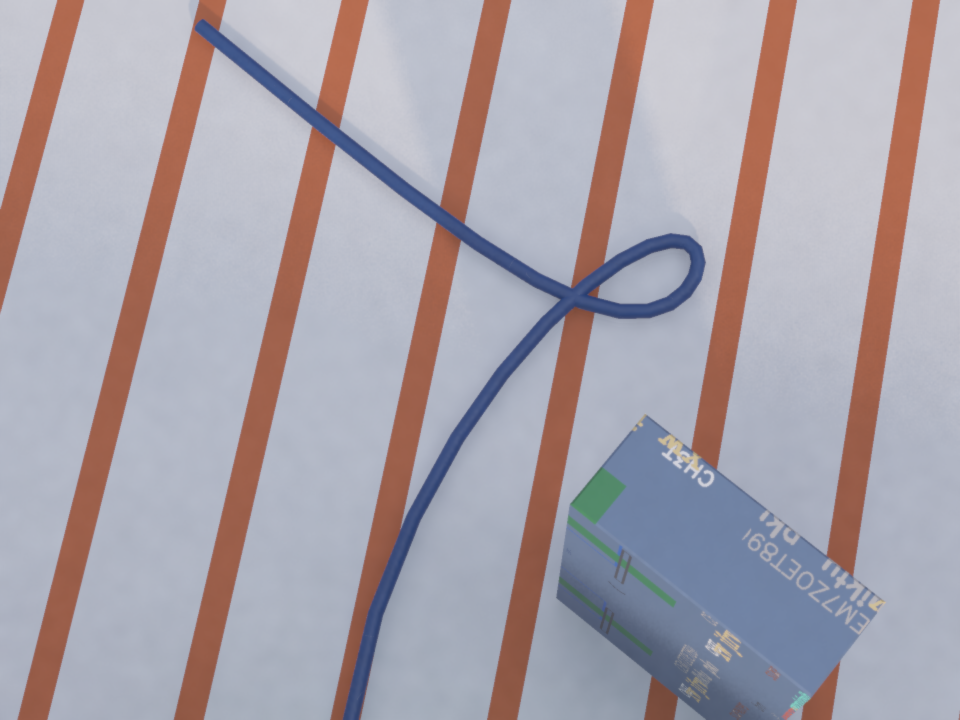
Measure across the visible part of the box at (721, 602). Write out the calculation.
Physical size ~ 9.5 cm
Edge pixels: (580, 492), (822, 681)
Size in the image = sqrt((822 - 580)**2 + (681 - 492)**2) = 307 px
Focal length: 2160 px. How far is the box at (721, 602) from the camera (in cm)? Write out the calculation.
Distance from the camera = focal length * physical size / size in the image = 2160 * 9.5 / 307 = 66.8 cm
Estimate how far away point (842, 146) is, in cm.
90.4
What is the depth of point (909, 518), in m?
0.860
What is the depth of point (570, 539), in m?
0.729
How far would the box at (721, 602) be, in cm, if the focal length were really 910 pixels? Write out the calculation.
Distance from the camera = focal length * physical size / size in the image = 910 * 9.5 / 307 = 28.2 cm
